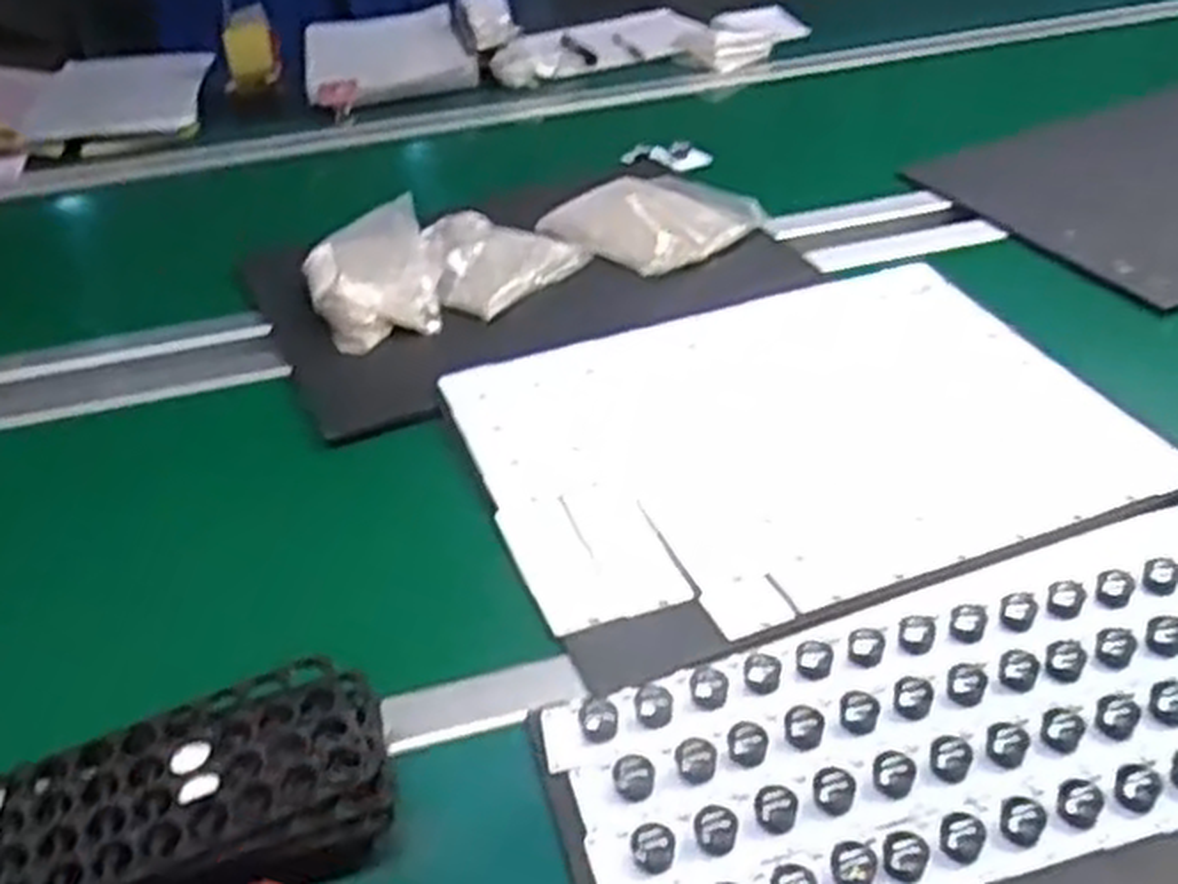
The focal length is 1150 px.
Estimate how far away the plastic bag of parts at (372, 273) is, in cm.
107.1
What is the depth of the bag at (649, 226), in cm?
116.3
